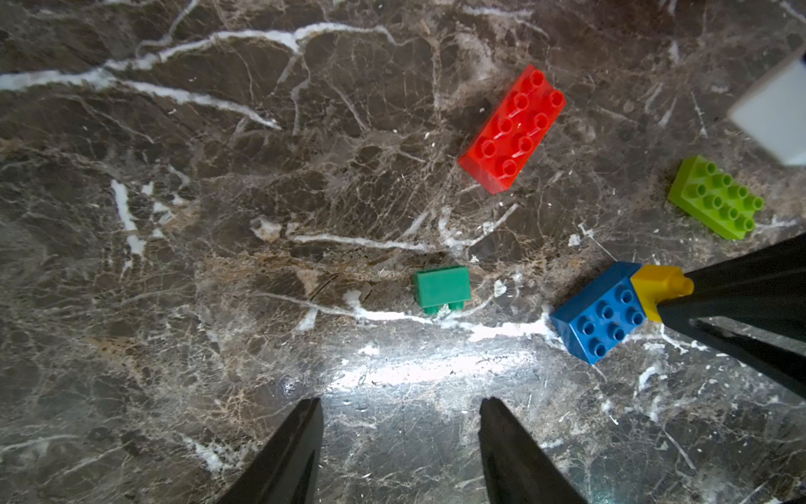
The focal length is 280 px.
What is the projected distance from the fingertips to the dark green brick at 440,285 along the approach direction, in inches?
3.1

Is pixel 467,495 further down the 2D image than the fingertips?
yes

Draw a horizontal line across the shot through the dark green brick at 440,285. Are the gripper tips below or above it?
below

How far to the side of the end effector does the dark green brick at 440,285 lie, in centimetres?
2.4 right

